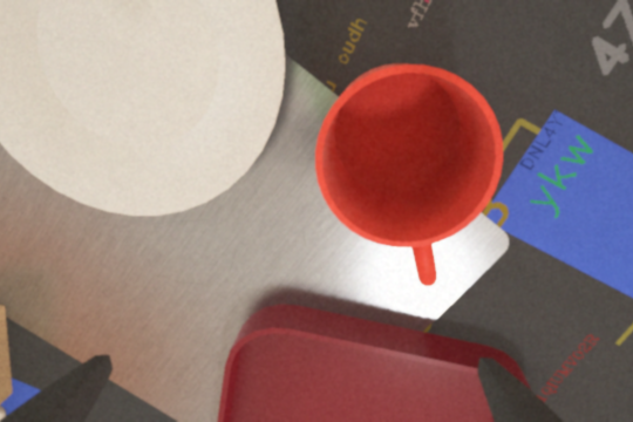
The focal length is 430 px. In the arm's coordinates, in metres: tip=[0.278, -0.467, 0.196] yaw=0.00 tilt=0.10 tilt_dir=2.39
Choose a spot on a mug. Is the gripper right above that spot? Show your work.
Mug: at (409, 158)
Where the gripper would land: (335, 201)
Error right in the picture ≈ 0.045 m
Error up in the picture ≈ 0.029 m
Picture right, in the arm's axes = (cos(yaw), sin(yaw)) = (cos(0.00), sin(0.00)) = (1.000, 0.000)
Picture up, in the arm's axes = (-sin(yaw), cos(yaw)) = (0.000, 1.000)
Move = error right × picture right + error up × picture up = 0.045 × (1.000, 0.000) + 0.029 × (0.000, 1.000) = (0.045, 0.029) m
Target = tip + move = (0.278, -0.467) + (0.045, 0.029) = (0.323, -0.438) m
Length of the move = √(0.045² + 0.029²) = 0.054 m
Lined up (within 0.02 m)? 0.054 ≥ 0.02, so no
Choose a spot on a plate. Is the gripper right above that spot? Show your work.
Plate: at (128, 94)
Where the gripper would land: (335, 201)
Error right in the picture ≈ -0.123 m
Error up in the picture ≈ 0.063 m
Picture right, in the arm's axes = (cos(yaw), sin(yaw)) = (cos(0.00), sin(0.00)) = (1.000, 0.000)
Picture up, in the arm's axes = (-sin(yaw), cos(yaw)) = (0.000, 1.000)
Move = error right × picture right + error up × picture up = -0.123 × (1.000, 0.000) + 0.063 × (0.000, 1.000) = (-0.123, 0.063) m
Target = tip + move = (0.278, -0.467) + (-0.123, 0.063) = (0.155, -0.404) m
Length of the move = √((-0.123)² + 0.063²) = 0.138 m
Lined up (within 0.02 m)? 0.138 ≥ 0.02, so no
